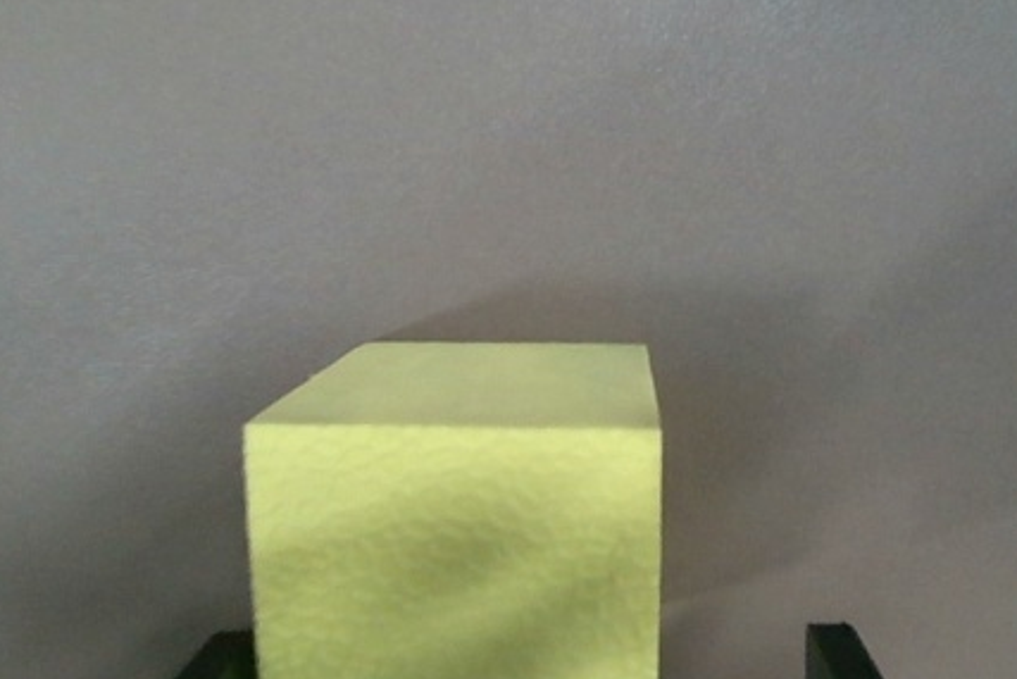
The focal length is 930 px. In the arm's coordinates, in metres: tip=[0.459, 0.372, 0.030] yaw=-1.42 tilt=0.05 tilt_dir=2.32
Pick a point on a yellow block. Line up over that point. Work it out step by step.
Yellow block: pixel (465, 575)
Where the gripper would land: (538, 639)
Gap right in the picture ≈ -0.006 m
Gap up in the picture ≈ 0.028 m
Picture right, in the arm's axes = (cos(yaw), sin(yaw)) = (cos(-1.42), sin(-1.42)) = (0.150, -0.989)
Picture up, in the arm's axes = (-sin(yaw), cos(yaw)) = (0.989, 0.150)
Move = gap right × picture right + gap up × picture up = -0.006 × (0.150, -0.989) + 0.028 × (0.989, 0.150) = (0.027, 0.010) m
New position = tip + move = (0.459, 0.372) + (0.027, 0.010) = (0.486, 0.382) m
Length of the move = √(0.027² + 0.010²) = 0.029 m
Already lined up (within 0.02 m)? 0.029 ≥ 0.02, so no
